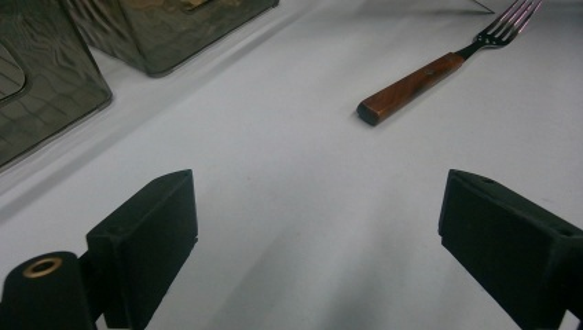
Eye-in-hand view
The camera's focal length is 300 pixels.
[INFO] the handle at (389,99) width, estimated: 15 mm
